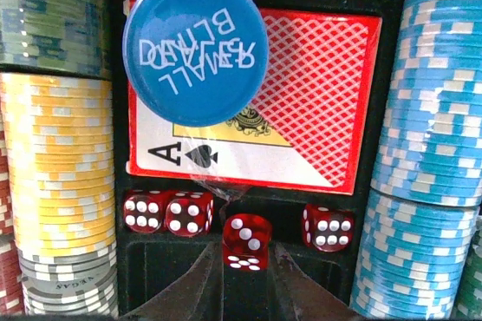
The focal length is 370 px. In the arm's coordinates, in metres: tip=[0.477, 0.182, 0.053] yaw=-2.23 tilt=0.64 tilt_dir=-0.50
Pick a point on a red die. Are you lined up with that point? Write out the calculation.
Red die: pixel (248, 229)
Where the gripper would land if lowered vertically: (246, 247)
Gap right in the picture: about 0.000 m
Gap up in the picture: about 0.008 m
Picture right, in the arm's axes = (cos(yaw), sin(yaw)) = (cos(-2.23), sin(-2.23)) = (-0.612, -0.790)
Picture up, in the arm's axes = (-sin(yaw), cos(yaw)) = (0.790, -0.612)
Move = gap right * picture right + gap up * picture up = 0.000 * (-0.612, -0.790) + 0.008 * (0.790, -0.612) = (0.006, -0.005) m
New position = tip + move = (0.477, 0.182) + (0.006, -0.005) = (0.483, 0.177) m
Distance to move = sqrt(0.006^2 + (-0.005)^2) = 0.008 m
Lined up (within 0.02 m)? 0.008 < 0.02, so yes
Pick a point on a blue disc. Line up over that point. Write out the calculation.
Blue disc: pixel (194, 40)
Where the gripper would land if lowered vertically: (246, 247)
Gap right in the picture: about -0.017 m
Gap up in the picture: about 0.078 m
Picture right, in the arm's axes = (cos(yaw), sin(yaw)) = (cos(-2.23), sin(-2.23)) = (-0.612, -0.790)
Picture up, in the arm's axes = (-sin(yaw), cos(yaw)) = (0.790, -0.612)
Move = gap right * picture right + gap up * picture up = -0.017 * (-0.612, -0.790) + 0.078 * (0.790, -0.612) = (0.072, -0.034) m
New position = tip + move = (0.477, 0.182) + (0.072, -0.034) = (0.549, 0.148) m
Distance to move = sqrt(0.072^2 + (-0.034)^2) = 0.080 m
Lined up before the move (within 0.02 m)? 0.080 >= 0.02, so no
